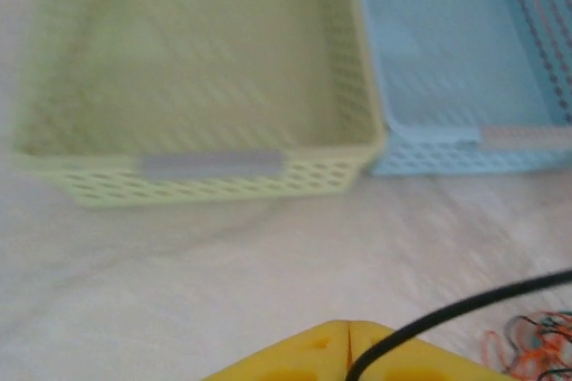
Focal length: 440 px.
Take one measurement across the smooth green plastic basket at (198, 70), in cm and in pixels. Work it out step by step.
Physical size ≈ 20.7 cm
Edges: (27, 58), (365, 58)
Size in the image = 365 - 27 = 338 px
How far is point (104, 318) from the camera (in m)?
0.27
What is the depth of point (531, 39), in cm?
44.2
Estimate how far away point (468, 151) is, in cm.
32.2
